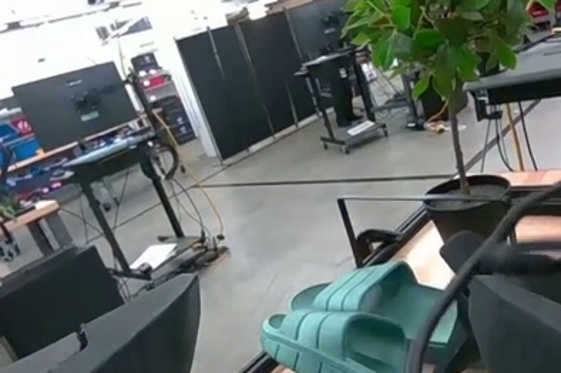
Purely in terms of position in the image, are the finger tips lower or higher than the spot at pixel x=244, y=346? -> higher
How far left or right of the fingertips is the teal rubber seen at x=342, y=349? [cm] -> right by 2.8
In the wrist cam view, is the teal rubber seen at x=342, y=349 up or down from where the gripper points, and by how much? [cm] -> down by 17.9
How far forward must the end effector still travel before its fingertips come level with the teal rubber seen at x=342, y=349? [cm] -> 22.2
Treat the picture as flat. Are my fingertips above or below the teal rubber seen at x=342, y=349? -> above
